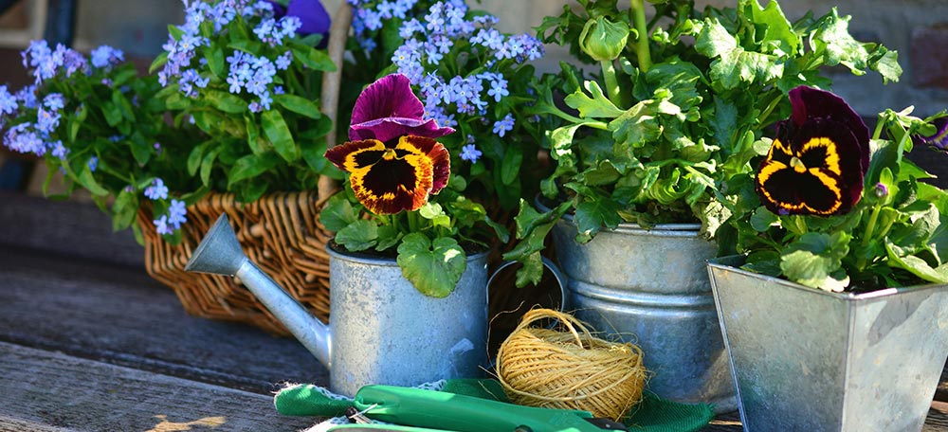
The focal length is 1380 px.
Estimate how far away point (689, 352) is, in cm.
77.2
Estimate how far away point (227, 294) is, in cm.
92.6
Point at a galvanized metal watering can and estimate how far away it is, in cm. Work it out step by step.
Location: (370, 316)
Edges: (188, 262), (486, 351)
Size in the image = sqrt((486 - 188)^2 + (351 - 262)^2) = 311 px
Actual size: about 17.6 cm
Depth = focal length * actual size / size in the image = 1380 * 17.6 / 311 = 78.1 cm
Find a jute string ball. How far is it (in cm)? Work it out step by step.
Location: (569, 368)
Edges: (499, 351), (643, 387)
Size in the image = sqrt((643 - 499)^2 + (387 - 351)^2) = 148 px
Actual size: about 7.9 cm
Depth = focal length * actual size / size in the image = 1380 * 7.9 / 148 = 73.7 cm
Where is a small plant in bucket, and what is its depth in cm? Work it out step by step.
Location: (404, 191)
Edges: (364, 91), (447, 294)
Size in the image = sqrt((447 - 364)^2 + (294 - 91)^2) = 219 px
Actual size: about 11.7 cm
Depth = focal length * actual size / size in the image = 1380 * 11.7 / 219 = 73.7 cm
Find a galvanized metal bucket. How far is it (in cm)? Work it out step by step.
Location: (653, 302)
Edges: (568, 217), (735, 408)
Size in the image = sqrt((735 - 568)^2 + (408 - 217)^2) = 254 px
Actual size: about 14.2 cm
Depth = focal length * actual size / size in the image = 1380 * 14.2 / 254 = 77.1 cm
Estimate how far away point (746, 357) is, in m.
0.715
